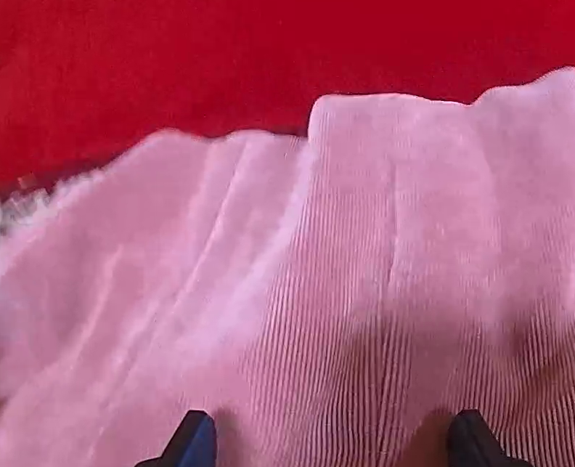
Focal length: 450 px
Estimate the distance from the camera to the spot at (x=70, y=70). 49.7 centimetres, roughly.
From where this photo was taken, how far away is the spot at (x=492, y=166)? The depth is 15.4 centimetres.
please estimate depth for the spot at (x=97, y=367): The camera is 15.2 centimetres from the spot at (x=97, y=367).
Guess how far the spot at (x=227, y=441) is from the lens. Its depth is about 11.1 centimetres.
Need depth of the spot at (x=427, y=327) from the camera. Roughly 12.1 centimetres.
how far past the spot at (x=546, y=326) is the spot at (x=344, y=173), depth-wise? The spot at (x=344, y=173) is 5.3 centimetres farther back.
